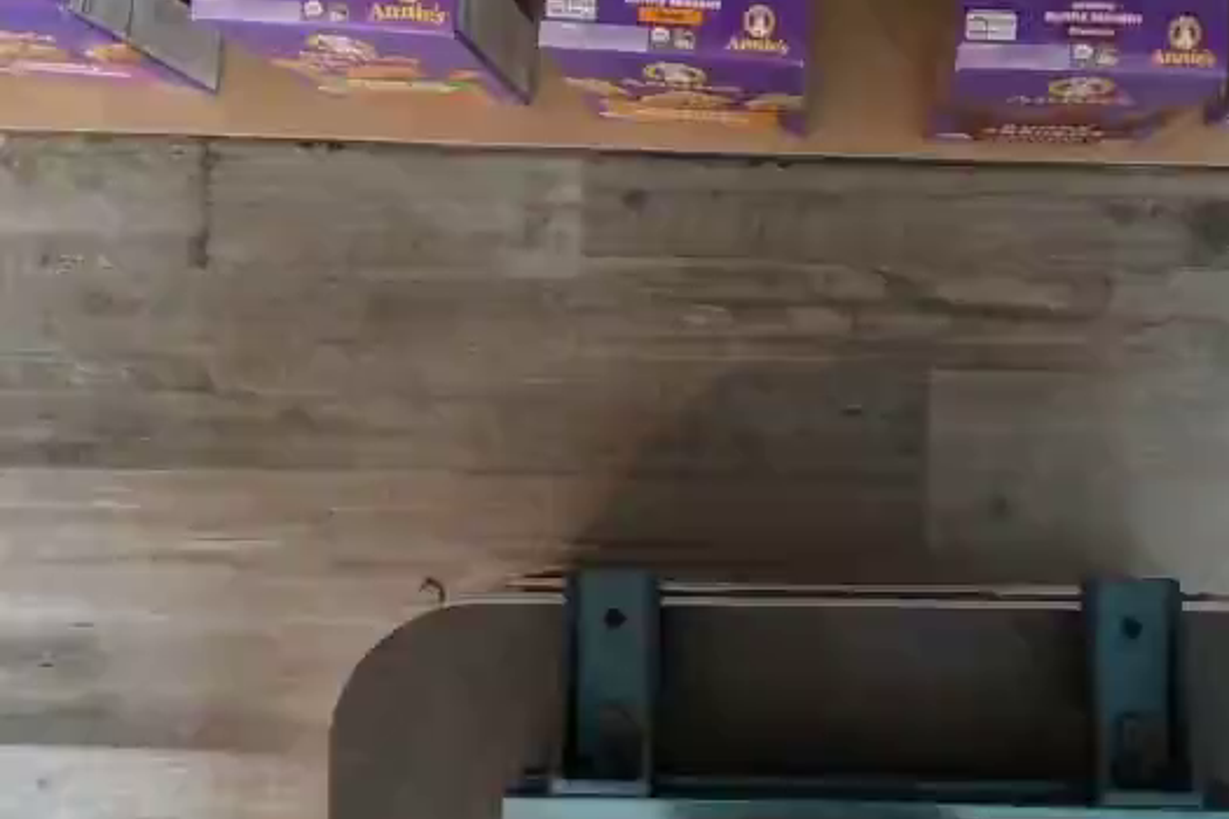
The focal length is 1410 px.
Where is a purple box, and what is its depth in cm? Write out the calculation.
Position in the image: (680, 40)
Opposite edges: (542, 29), (806, 51)
Size in the image = √((806 - 542)² + (51 - 29)²) = 265 px
Actual size ≈ 13.7 cm
Distance from the camera = focal length · actual size / size in the image = 1410 · 13.7 / 265 = 72.9 cm
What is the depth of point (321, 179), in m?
1.008
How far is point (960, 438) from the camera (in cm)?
99.5
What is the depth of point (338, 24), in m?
0.733
